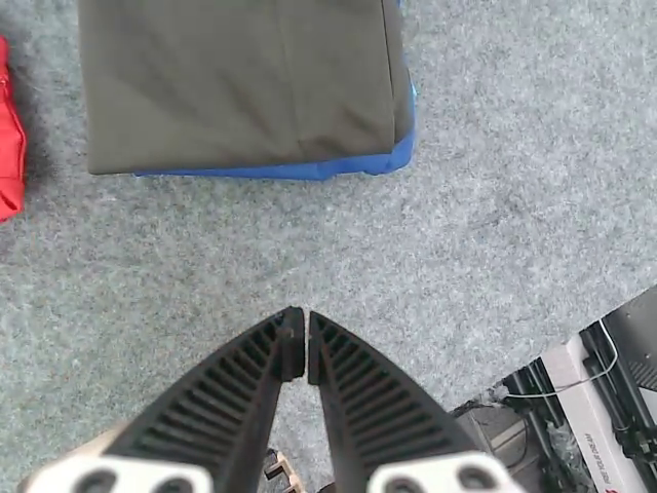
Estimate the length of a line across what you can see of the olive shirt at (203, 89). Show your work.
Physical span ≈ 15.0 cm
Opposite edges: (85, 89), (414, 89)
Apparent span = 414 − 85 = 329 px
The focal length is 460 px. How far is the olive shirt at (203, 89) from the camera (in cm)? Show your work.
Distance = focal length × physical span / apparent span = 460 × 15.0 / 329 = 21.0 cm
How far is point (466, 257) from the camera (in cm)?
30.4
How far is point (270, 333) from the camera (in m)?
0.126
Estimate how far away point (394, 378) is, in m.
0.102
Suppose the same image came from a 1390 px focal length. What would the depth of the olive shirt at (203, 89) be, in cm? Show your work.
Distance = focal length × physical span / apparent span = 1390 × 15.0 / 329 = 63.4 cm
